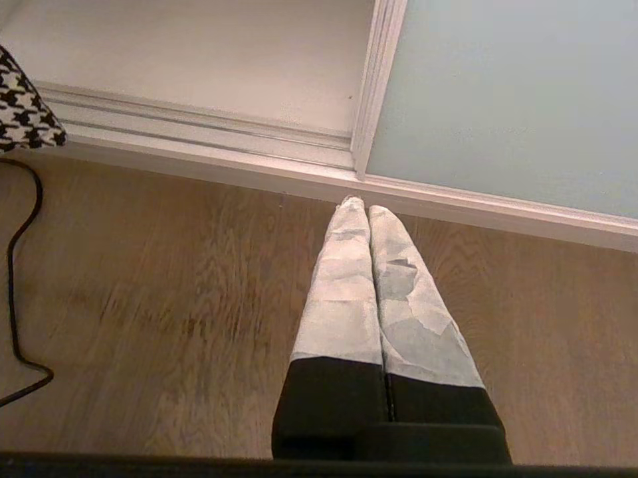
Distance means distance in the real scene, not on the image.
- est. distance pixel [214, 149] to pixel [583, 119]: 598 millimetres
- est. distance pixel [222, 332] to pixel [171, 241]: 194 millimetres
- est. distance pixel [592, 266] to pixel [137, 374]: 851 millimetres
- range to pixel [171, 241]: 775 millimetres
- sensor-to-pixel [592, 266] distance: 819 millimetres
